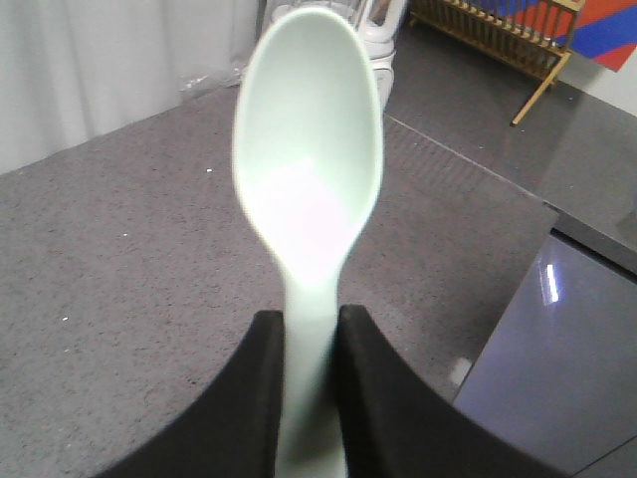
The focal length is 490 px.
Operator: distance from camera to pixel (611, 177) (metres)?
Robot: 1.014 metres
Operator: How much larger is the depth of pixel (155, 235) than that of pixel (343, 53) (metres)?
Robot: 0.526 metres
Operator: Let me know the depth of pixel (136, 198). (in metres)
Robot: 0.708 metres
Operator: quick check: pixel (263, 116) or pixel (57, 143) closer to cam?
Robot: pixel (263, 116)
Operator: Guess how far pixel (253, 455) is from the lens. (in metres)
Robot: 0.063 metres
